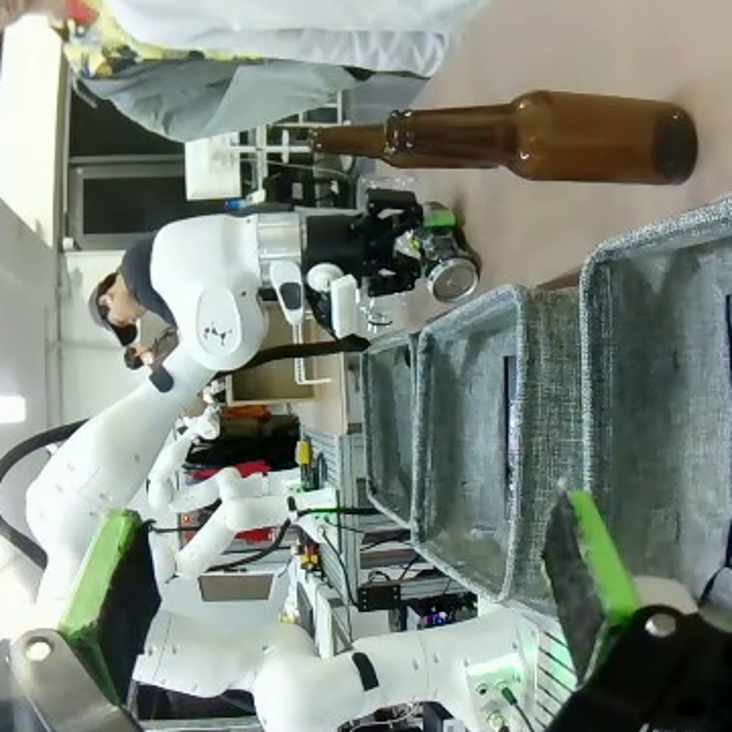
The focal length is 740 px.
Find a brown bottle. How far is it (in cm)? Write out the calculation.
Location: (552, 133)
Endpoints: (539, 180), (542, 92)
Span in the image = √((542 - 539)² + (180 - 92)²) = 88 px
Real span ≈ 5.1 cm
Distance from the camera = focal length · real span / span in the image = 740 · 5.1 / 88 = 42.9 cm
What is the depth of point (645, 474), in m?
0.410
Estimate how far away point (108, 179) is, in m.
5.637
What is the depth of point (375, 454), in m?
1.058
